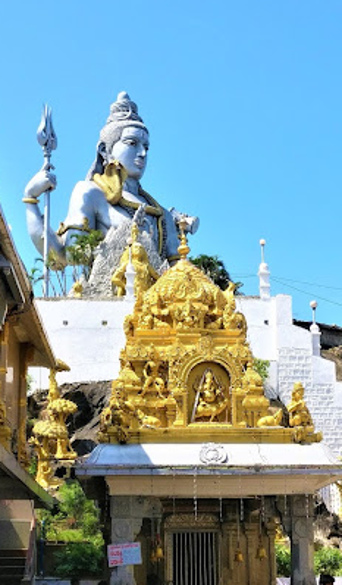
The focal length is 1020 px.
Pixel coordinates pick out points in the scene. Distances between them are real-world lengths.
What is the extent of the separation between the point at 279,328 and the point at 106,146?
58.7 ft

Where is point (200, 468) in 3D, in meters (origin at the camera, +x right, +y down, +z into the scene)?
(0.38, 2.25, 13.18)

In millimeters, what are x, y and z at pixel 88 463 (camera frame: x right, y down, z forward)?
(-1041, 2165, 13012)

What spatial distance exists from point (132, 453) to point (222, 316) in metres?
3.18

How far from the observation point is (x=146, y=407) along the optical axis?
15.0 meters

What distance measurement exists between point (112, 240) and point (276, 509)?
39089mm

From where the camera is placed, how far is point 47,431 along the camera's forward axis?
100ft

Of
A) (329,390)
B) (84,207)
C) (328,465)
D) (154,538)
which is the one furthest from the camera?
(84,207)

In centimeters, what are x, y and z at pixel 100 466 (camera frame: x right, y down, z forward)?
(-89, 219, 1292)

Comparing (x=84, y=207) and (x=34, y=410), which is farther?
(x=84, y=207)

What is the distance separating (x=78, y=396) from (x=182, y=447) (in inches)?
1173

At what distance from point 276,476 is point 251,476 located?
323mm

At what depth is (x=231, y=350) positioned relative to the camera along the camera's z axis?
50.3 feet

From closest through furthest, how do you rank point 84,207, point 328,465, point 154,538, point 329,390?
1. point 328,465
2. point 154,538
3. point 329,390
4. point 84,207

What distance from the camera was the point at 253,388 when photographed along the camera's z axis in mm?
14889

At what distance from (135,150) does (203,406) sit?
42.4 metres

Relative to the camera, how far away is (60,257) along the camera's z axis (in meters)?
54.5

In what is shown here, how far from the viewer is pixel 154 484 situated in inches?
525

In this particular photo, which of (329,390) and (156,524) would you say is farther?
(329,390)

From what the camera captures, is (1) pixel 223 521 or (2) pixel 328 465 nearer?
(2) pixel 328 465

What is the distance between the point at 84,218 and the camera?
54118mm

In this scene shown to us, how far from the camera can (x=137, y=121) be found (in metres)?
57.6

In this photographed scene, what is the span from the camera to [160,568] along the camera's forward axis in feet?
51.8
